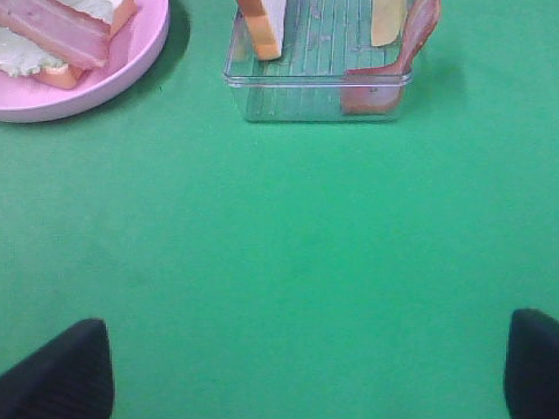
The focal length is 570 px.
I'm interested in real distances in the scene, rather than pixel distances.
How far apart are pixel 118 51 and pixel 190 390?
299 millimetres

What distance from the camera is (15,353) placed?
35.8 cm

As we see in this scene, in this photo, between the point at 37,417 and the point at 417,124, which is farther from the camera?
the point at 417,124

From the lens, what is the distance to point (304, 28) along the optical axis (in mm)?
489

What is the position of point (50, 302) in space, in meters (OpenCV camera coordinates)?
(-0.145, 0.059, 0.375)

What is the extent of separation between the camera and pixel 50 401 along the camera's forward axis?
95 mm

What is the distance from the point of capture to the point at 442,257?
14.06 inches

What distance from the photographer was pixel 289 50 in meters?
0.476

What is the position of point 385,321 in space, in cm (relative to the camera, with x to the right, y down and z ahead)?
(6.3, 6.6, 33.9)

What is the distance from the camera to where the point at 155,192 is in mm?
412

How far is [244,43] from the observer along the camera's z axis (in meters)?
0.451

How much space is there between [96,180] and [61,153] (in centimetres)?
4.1

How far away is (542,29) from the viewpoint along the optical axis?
45.8 cm

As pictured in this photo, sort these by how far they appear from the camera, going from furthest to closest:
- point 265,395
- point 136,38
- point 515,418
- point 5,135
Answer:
1. point 136,38
2. point 5,135
3. point 265,395
4. point 515,418

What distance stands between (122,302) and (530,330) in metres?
0.301

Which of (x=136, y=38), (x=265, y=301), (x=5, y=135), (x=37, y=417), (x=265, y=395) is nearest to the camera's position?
(x=37, y=417)

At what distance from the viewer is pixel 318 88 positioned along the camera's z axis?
0.396 m

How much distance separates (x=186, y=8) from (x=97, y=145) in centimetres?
16.4

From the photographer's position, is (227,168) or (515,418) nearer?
(515,418)

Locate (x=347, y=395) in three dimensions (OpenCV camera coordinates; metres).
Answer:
(0.038, 0.103, 0.319)

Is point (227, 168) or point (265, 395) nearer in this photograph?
point (265, 395)

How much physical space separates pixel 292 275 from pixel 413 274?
0.247 ft
